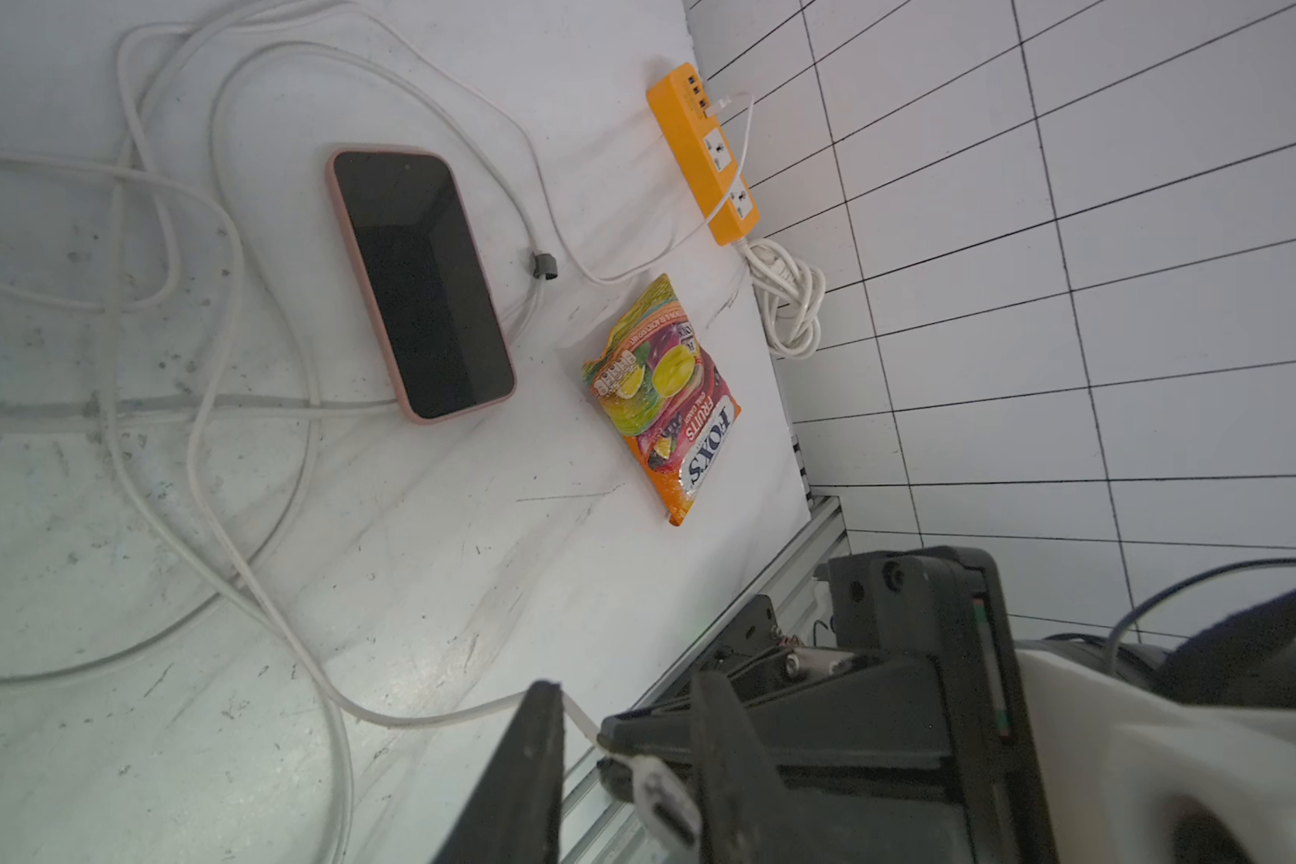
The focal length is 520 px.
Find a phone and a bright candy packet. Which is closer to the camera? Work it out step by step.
Phone: pixel (422, 284), depth ≈ 30.3 cm
Bright candy packet: pixel (667, 396), depth ≈ 40.9 cm
Comparison: 30.3 < 40.9
Closer to the camera: phone
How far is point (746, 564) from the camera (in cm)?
51.2
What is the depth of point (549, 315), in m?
0.38
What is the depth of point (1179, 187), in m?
0.38
